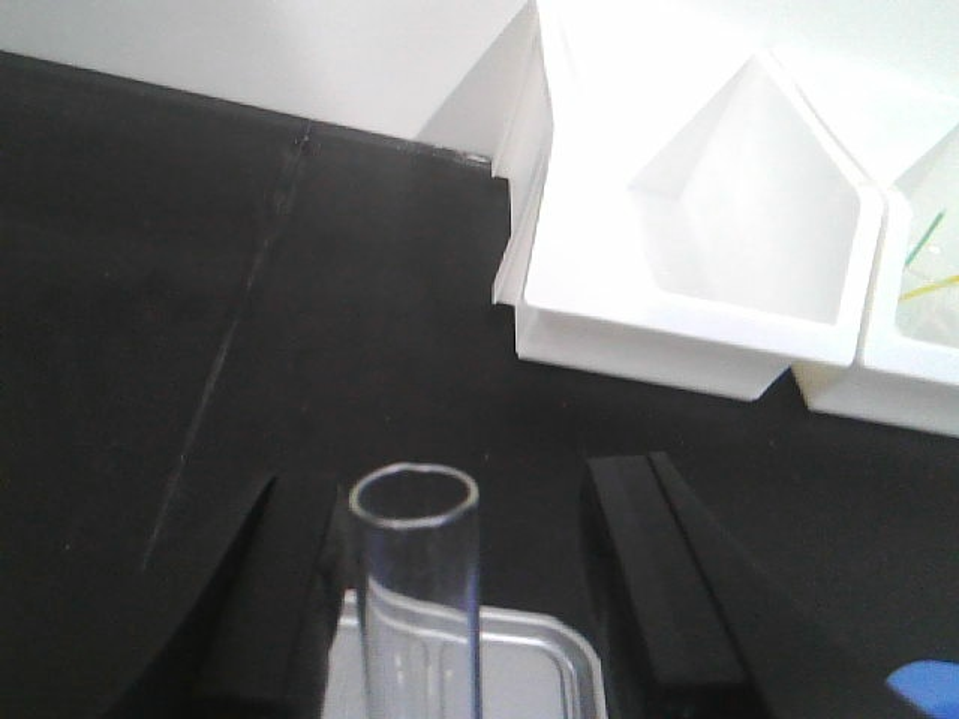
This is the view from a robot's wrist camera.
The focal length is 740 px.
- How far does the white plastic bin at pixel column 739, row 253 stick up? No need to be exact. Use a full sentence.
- The white plastic bin at pixel column 739, row 253 rises 110 millimeters from the table.
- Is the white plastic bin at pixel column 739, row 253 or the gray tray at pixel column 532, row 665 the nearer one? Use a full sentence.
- Of the white plastic bin at pixel column 739, row 253 and the gray tray at pixel column 532, row 665, nearest the camera position is the gray tray.
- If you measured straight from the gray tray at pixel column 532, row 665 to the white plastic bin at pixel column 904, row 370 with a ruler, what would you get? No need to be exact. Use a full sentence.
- The distance of the gray tray at pixel column 532, row 665 from the white plastic bin at pixel column 904, row 370 is about 223 millimeters.
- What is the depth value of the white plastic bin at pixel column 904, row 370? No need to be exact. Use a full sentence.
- The camera sees the white plastic bin at pixel column 904, row 370 at a depth of 343 millimeters.
